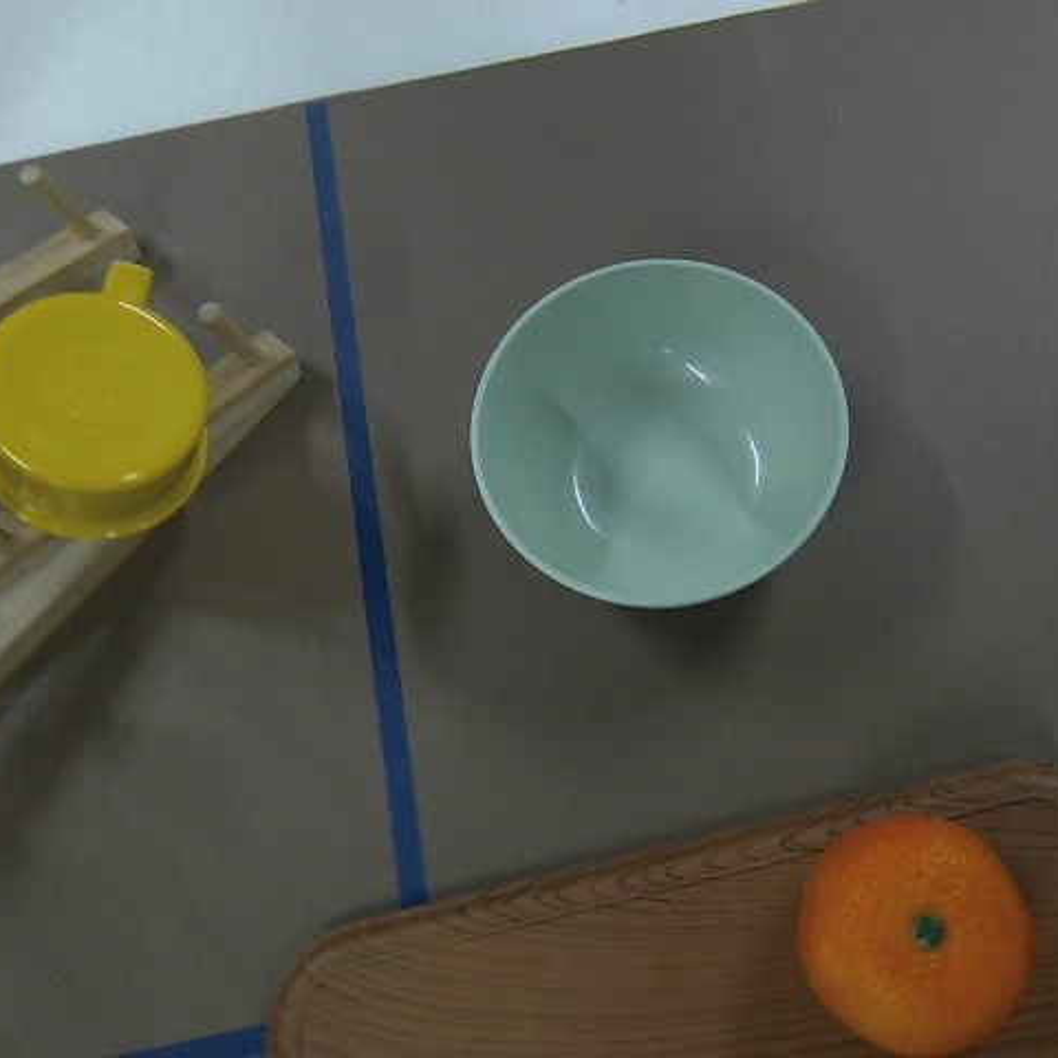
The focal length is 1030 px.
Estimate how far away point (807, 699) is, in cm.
35.1
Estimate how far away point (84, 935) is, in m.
0.329
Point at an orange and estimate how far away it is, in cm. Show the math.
Position in the image: (915, 931)
Opposite edges: (799, 935), (1032, 935)
Apparent size = 1032 - 799 = 233 px
True size ≈ 7.0 cm
Distance = focal length · true size / apparent size = 1030 · 7.0 / 233 = 30.9 cm
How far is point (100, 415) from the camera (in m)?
0.281
